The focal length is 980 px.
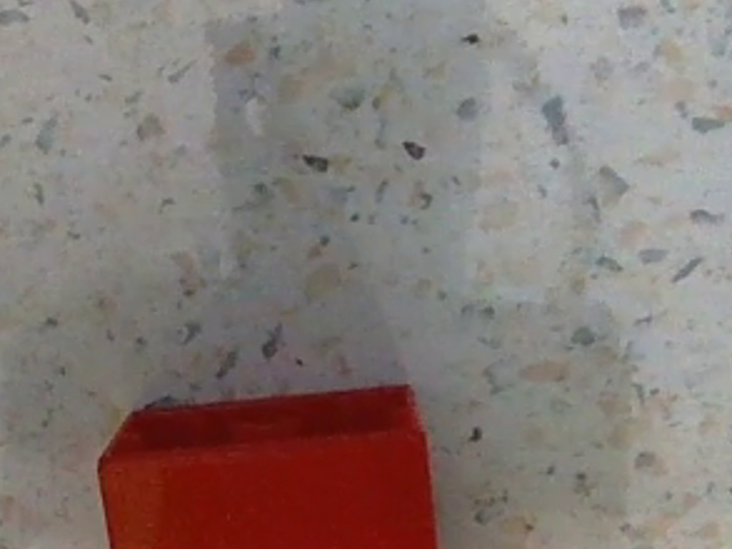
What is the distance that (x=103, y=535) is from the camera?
0.109m

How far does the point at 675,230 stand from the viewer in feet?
0.342

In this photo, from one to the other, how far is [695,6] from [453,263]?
1.34 inches

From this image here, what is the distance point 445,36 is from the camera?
100mm

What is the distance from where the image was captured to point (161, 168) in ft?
0.334

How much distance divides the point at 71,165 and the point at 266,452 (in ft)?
0.123

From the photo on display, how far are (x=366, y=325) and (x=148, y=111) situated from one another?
3.2 centimetres

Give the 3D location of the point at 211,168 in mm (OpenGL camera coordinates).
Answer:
(-16, 11, -102)

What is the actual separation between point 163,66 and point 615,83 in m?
0.046

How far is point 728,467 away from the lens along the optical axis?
4.30 inches

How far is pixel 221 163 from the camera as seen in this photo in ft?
0.334

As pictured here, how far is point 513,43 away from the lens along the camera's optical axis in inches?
3.96

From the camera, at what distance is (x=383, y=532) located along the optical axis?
0.092 meters

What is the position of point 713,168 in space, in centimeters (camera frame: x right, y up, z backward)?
(3.4, 1.1, -10.3)

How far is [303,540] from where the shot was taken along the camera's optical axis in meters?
0.092

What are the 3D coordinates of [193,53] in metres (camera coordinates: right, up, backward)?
(-0.018, 0.023, -0.100)

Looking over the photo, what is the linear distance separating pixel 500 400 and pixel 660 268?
0.021 meters

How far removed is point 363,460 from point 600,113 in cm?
4.2
